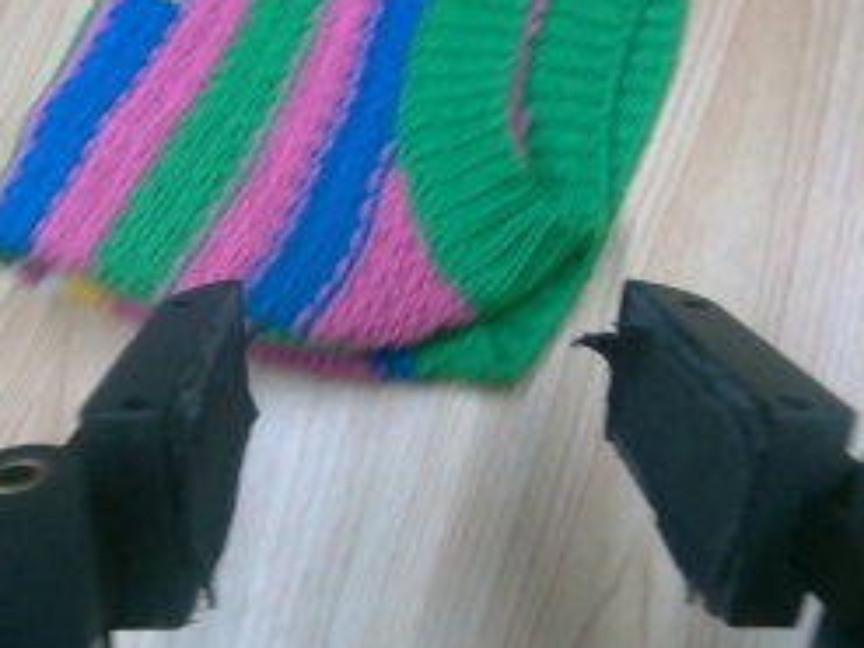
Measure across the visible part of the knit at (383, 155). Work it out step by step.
True size: about 12.8 cm
Edges: (15, 155), (638, 155)
Size in pixels = 638 - 15 = 623 px
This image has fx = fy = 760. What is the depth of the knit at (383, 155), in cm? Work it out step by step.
Depth = focal length * true size / size in pixels = 760 * 12.8 / 623 = 15.6 cm
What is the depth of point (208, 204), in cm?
15.1
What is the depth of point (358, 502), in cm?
14.7
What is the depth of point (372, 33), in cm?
16.1
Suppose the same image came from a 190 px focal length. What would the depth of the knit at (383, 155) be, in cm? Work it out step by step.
Depth = focal length * true size / size in pixels = 190 * 12.8 / 623 = 3.9 cm
